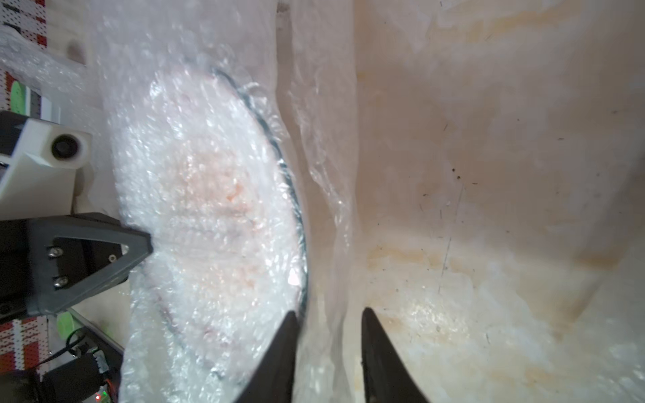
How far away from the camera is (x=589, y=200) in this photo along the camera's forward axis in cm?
12.1

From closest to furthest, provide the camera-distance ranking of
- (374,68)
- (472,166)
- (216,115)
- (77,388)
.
(216,115) < (472,166) < (374,68) < (77,388)

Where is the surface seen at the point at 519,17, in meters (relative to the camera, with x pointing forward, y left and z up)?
(0.131, -0.114, 0.098)

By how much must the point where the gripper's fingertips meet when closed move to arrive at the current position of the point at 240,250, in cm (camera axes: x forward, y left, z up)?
(4.4, 5.2, 2.1)

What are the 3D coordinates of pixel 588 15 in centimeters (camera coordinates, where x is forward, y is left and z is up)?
(11.9, -14.0, 9.0)

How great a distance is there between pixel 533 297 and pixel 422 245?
0.064 meters

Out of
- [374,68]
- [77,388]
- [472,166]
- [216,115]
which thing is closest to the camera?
[216,115]

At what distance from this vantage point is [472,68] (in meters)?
0.142

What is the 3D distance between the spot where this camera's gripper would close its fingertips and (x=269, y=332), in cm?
6.7

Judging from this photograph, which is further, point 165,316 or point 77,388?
point 77,388

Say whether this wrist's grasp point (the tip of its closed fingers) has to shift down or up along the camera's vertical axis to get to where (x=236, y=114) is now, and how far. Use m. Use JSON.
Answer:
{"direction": "up", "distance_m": 0.091}

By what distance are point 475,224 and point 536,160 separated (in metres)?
0.046

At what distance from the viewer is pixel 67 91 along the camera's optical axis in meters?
0.373

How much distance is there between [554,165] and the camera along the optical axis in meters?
0.126

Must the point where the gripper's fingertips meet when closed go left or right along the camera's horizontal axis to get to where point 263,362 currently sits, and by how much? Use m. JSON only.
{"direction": "left", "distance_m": 0.019}

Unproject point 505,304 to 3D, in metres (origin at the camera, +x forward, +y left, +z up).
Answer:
(0.138, -0.112, -0.061)

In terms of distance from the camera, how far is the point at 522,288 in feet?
0.442

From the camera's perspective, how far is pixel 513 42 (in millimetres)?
133

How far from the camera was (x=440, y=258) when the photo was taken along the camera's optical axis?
6.05 inches

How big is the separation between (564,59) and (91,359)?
2.189 ft

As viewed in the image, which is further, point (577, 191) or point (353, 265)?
point (353, 265)

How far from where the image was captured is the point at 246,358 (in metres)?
0.155

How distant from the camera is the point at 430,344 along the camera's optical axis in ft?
0.520

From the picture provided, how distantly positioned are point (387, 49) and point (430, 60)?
0.103ft

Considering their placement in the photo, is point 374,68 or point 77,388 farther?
point 77,388

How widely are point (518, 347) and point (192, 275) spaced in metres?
0.217

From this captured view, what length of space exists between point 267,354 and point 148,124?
5.83 inches
